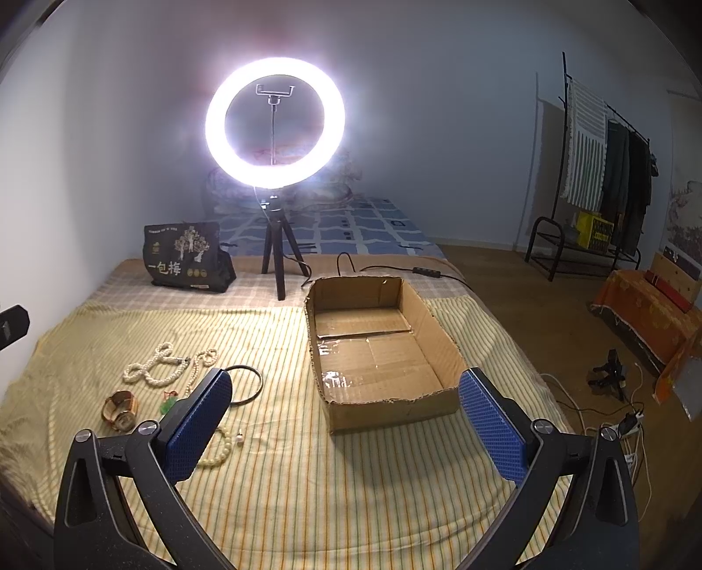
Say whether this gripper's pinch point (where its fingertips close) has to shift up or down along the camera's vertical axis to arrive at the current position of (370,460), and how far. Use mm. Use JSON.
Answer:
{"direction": "down", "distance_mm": 142}

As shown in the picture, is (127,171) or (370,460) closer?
(370,460)

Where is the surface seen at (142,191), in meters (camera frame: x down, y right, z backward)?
(-0.341, -0.695, -0.684)

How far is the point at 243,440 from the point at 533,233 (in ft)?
6.920

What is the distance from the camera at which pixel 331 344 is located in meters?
0.401

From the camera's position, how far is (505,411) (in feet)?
0.234

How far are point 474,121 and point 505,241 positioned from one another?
0.986 meters

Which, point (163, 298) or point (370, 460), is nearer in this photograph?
point (370, 460)

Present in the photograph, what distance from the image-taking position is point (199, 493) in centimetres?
18.6

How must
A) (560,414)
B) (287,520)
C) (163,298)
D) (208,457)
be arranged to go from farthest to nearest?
1. (163,298)
2. (560,414)
3. (208,457)
4. (287,520)

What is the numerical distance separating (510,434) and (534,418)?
0.321 m

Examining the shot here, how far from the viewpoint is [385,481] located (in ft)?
0.723

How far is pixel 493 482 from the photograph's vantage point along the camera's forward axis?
0.665 ft

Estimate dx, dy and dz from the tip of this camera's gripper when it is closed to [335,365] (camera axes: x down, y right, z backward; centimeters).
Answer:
(6.6, -1.5, -23.5)

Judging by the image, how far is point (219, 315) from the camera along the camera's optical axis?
460 mm

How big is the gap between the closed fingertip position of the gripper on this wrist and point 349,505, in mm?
181

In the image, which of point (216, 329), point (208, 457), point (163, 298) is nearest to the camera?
point (208, 457)

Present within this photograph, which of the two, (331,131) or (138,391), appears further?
(331,131)

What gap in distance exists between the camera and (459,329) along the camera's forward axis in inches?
17.41

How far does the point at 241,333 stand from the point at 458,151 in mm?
1818

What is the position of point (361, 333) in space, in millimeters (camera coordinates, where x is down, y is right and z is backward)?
(68, 26, -424)

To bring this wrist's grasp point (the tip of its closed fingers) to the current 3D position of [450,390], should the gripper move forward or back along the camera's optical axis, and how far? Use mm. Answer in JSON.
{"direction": "forward", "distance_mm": 123}

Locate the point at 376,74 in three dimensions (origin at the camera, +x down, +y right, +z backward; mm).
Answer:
(-1378, 195, -1305)

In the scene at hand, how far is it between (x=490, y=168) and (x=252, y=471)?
211.1 cm

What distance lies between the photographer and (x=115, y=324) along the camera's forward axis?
0.395 meters

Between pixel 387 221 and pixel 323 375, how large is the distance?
947 millimetres

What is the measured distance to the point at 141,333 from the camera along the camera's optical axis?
388mm
